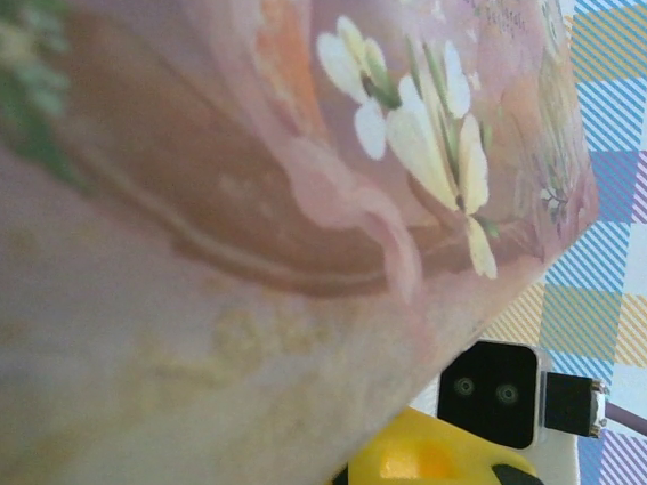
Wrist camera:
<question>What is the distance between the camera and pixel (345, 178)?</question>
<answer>approx. 0.062 metres</answer>
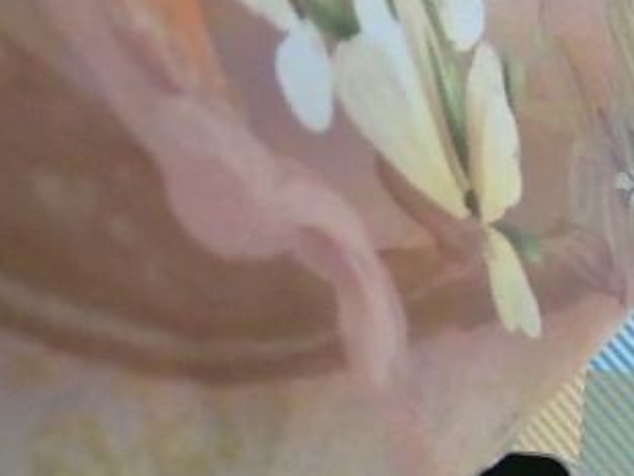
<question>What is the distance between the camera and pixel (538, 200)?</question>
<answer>approx. 0.100 metres</answer>
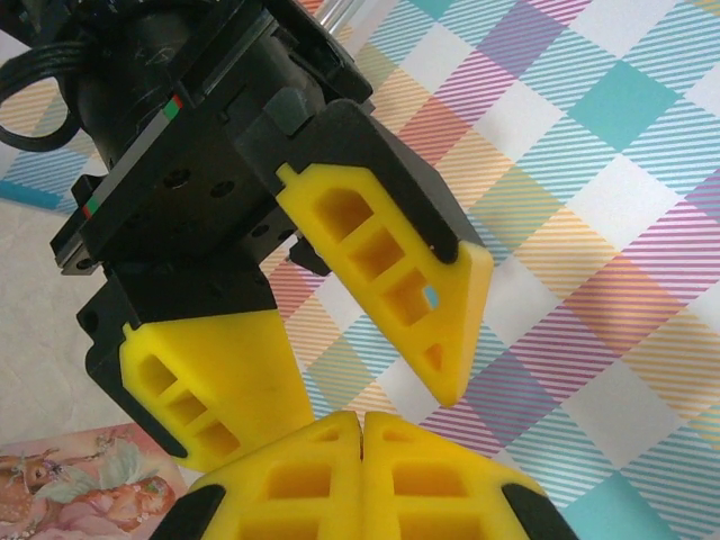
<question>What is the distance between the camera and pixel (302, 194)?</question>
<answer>approx. 0.090 metres</answer>
